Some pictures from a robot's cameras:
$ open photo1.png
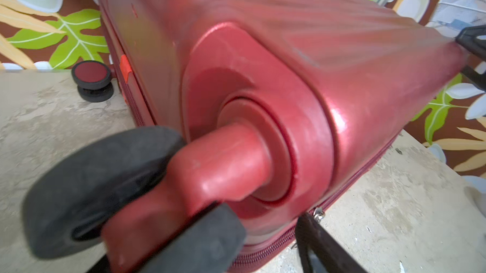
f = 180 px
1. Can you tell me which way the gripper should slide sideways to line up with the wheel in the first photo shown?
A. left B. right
A. left
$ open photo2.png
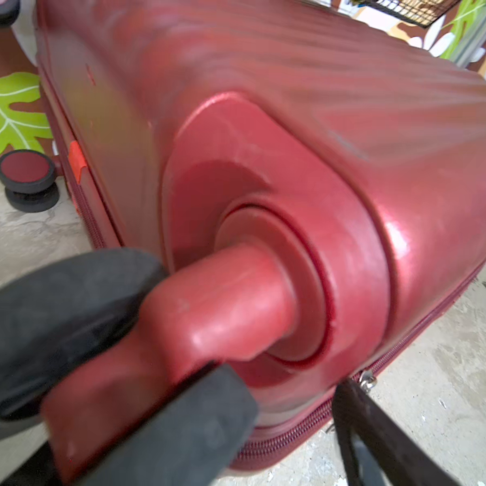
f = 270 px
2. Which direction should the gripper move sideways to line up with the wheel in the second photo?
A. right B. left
B. left
